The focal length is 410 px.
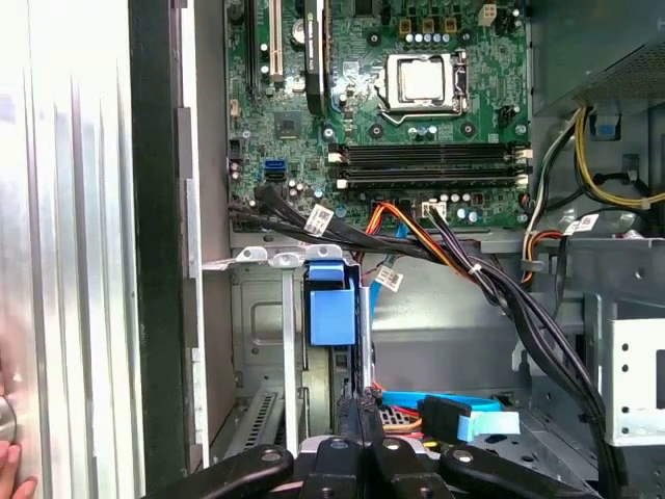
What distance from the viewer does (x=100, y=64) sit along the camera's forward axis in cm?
34.9

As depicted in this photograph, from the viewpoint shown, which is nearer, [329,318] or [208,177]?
[329,318]

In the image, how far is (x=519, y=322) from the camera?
25.3 cm

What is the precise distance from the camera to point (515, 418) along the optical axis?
157 millimetres

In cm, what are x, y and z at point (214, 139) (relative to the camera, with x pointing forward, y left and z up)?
(29.6, 8.5, 8.3)

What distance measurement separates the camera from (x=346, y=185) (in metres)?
0.313

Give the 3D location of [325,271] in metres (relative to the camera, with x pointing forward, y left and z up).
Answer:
(0.191, 0.003, -0.008)

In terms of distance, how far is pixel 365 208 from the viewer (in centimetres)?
33.4

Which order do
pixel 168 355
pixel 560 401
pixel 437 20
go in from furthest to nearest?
pixel 437 20, pixel 560 401, pixel 168 355

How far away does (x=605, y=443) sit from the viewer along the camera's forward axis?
21.7cm

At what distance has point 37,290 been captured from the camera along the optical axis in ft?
1.154

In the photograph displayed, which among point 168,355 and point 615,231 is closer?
point 168,355

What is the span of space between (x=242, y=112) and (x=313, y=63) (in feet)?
0.299

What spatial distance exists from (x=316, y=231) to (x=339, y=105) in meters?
0.124

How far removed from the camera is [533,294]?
30.3cm

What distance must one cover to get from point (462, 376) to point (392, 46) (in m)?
0.285

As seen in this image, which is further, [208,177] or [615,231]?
[615,231]

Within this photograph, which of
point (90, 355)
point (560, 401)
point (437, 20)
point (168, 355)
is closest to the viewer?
point (168, 355)

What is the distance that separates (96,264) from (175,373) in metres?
0.225

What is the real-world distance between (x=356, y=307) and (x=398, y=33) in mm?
241

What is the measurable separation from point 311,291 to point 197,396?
70 mm

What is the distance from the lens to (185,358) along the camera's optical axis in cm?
18.2

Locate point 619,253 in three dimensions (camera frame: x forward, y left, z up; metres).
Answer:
(0.234, -0.165, 0.001)
